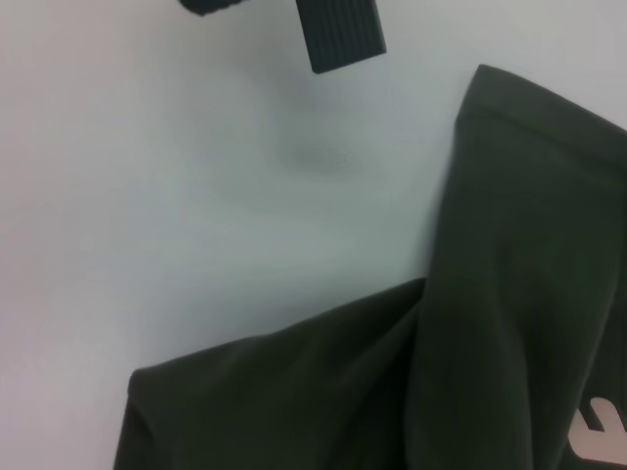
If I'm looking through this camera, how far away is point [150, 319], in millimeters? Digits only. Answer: 240
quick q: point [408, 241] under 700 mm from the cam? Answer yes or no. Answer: yes
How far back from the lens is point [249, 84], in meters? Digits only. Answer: 0.275
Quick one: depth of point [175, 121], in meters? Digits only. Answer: 0.264
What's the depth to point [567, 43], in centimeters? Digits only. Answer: 32.6
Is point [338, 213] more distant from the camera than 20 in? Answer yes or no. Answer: no
